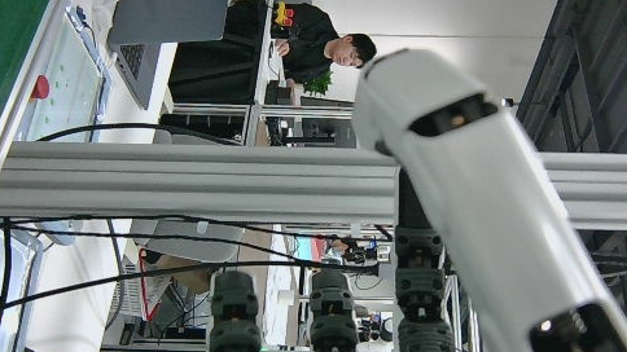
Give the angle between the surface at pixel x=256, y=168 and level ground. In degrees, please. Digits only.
86
